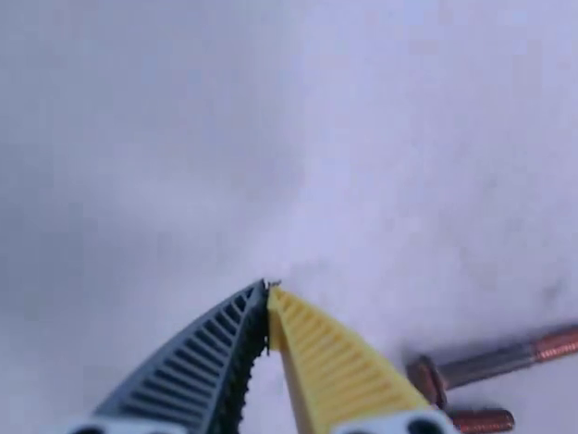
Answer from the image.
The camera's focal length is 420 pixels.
> Say the depth of the spot at (454, 305). Answer in a sentence.
The depth of the spot at (454, 305) is 6.4in.
> Let me check the distance from the spot at (454, 78) to the spot at (152, 152). Answer in a sentence.
The spot at (152, 152) lies at a distance from the spot at (454, 78) of about 4.3in.
> So is the spot at (152, 152) further from the camera than 13in, would you say? Return a boolean.
False
